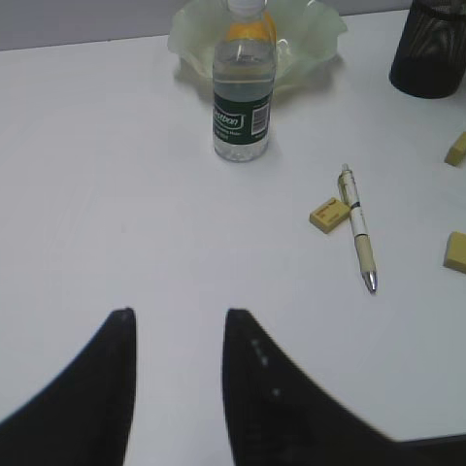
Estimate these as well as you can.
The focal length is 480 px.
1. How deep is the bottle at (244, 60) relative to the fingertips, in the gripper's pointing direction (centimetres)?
around 34.8 centimetres
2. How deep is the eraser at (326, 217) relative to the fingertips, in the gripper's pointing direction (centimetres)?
around 30.4 centimetres
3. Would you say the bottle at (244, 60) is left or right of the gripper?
right
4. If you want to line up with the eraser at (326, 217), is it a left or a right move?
right
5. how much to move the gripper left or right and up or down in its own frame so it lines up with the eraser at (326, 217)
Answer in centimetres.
right 13.9 centimetres, then down 8.4 centimetres
